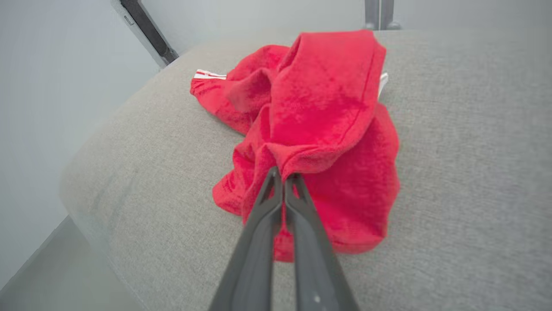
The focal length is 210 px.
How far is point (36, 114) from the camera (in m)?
0.644
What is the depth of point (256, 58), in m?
0.268
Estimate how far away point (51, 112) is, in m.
0.674
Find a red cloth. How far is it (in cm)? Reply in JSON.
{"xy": [294, 98], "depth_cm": 11.5}
